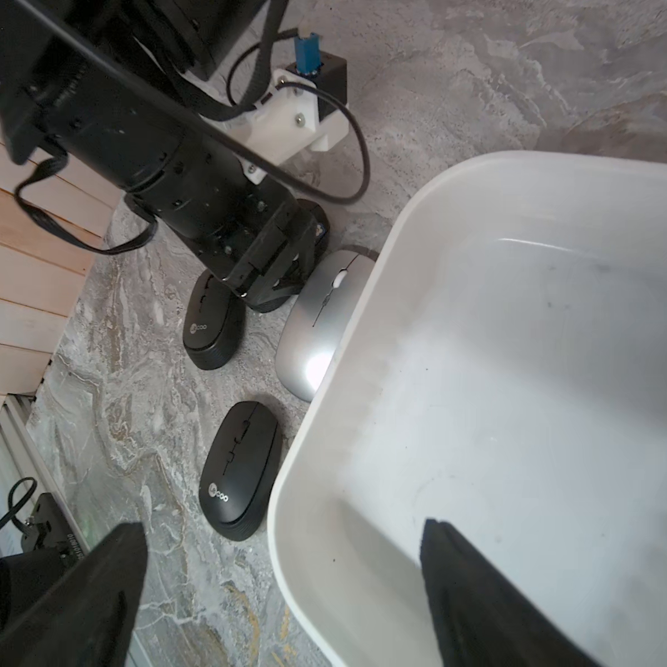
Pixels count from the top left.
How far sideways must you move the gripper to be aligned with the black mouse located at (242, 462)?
Roughly 3.4 cm to the left.
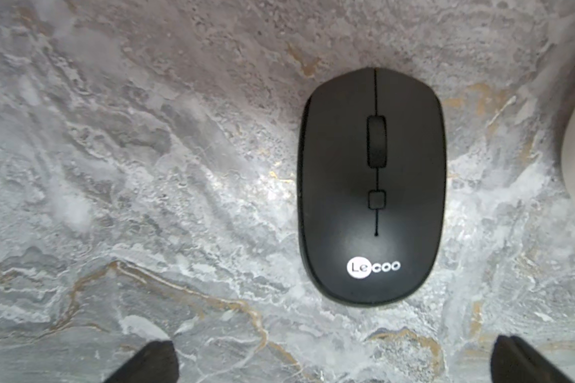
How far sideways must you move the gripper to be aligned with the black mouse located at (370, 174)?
Roughly 1.3 cm to the right.
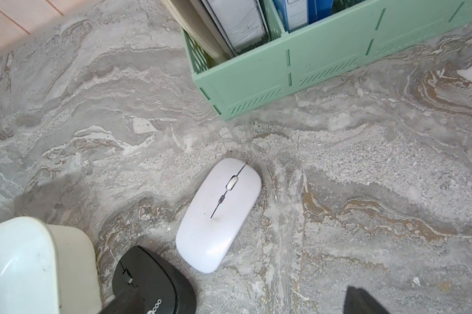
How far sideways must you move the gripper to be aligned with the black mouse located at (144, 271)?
Roughly 10.3 cm to the left.
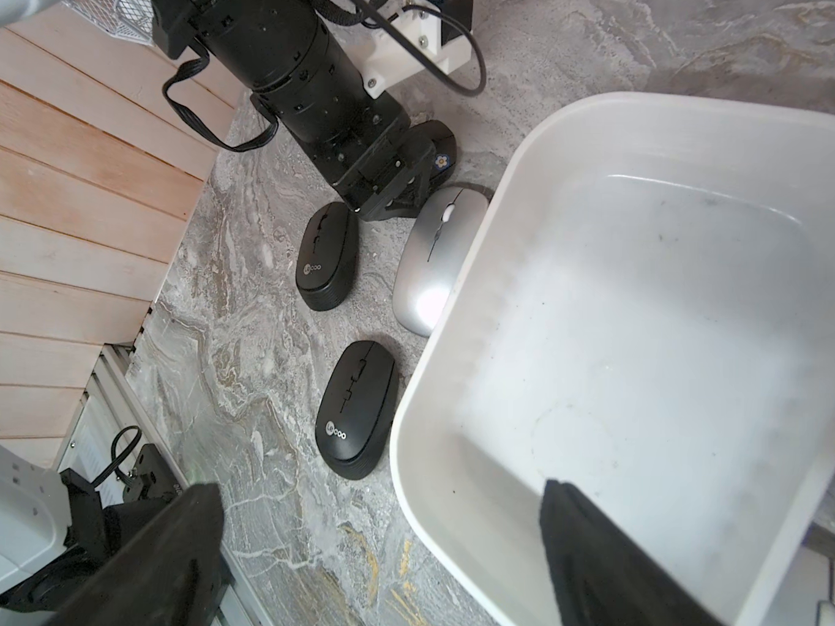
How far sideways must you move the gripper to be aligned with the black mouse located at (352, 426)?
Roughly 2.5 cm to the left.
